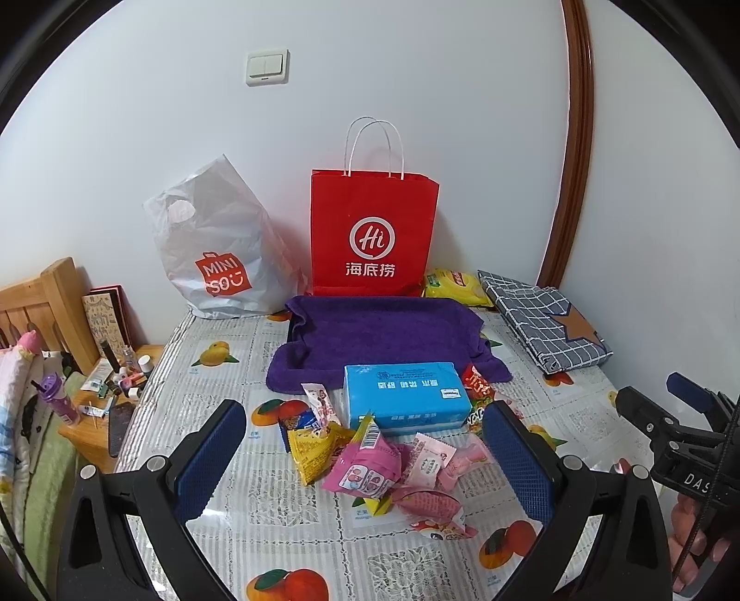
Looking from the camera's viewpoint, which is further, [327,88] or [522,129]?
[522,129]

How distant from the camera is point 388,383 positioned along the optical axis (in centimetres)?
34.5

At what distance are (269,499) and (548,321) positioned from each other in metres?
0.665

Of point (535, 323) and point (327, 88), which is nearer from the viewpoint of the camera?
point (327, 88)

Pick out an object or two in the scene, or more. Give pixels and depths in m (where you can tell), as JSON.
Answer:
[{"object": "purple towel", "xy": [379, 338], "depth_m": 0.509}, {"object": "blue tissue box", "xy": [406, 396], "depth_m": 0.331}, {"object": "cluttered nightstand", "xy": [111, 398]}, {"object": "pink packet", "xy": [366, 467], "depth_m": 0.247}, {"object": "grey plastic bag", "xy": [218, 250], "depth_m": 0.421}, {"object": "red paper bag", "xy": [373, 236], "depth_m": 0.505}]

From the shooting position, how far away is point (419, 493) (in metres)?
0.227

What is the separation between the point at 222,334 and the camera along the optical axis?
18.98 inches

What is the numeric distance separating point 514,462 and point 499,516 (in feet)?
0.881

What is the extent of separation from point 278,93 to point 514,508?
79.7cm

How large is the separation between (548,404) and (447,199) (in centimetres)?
49.3

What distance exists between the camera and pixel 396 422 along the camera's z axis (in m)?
0.322

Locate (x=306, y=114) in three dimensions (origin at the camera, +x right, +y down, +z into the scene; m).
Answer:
(-0.120, -0.424, 0.461)

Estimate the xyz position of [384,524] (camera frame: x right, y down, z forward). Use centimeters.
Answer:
(2.1, 21.4, 24.4)

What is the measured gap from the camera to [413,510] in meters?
0.216

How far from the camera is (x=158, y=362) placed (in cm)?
40.9

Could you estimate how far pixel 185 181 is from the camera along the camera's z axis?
12.29 inches

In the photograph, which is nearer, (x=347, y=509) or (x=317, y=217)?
(x=347, y=509)

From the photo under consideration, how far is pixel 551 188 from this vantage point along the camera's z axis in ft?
1.991
